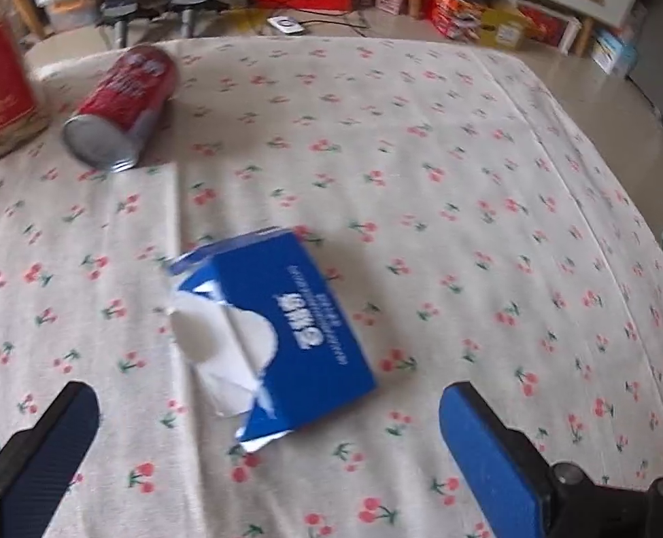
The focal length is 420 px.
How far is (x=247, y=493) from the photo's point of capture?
161mm

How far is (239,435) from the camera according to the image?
0.168m

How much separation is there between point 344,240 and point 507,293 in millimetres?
106

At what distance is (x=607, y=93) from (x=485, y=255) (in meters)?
1.463

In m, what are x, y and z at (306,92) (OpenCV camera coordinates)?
(-0.016, -0.138, 0.306)

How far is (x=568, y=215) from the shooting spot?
0.289 m

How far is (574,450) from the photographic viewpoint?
0.196m

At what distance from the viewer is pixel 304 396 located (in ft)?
0.565

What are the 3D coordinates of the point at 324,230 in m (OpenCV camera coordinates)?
(-0.004, -0.022, 0.242)

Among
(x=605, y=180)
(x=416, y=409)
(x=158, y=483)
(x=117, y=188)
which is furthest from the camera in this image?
(x=605, y=180)

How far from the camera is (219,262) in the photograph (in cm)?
19.3

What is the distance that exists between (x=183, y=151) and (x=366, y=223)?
124 millimetres

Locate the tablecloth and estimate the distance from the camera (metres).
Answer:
[421,182], 0.275 metres

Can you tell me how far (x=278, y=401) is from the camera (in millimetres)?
168

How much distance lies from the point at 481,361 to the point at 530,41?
148.5 cm

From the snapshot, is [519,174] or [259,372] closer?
[259,372]

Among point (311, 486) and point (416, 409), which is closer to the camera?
point (311, 486)

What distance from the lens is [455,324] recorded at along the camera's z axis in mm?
225

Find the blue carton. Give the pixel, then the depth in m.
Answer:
(285, 333), 0.184 m
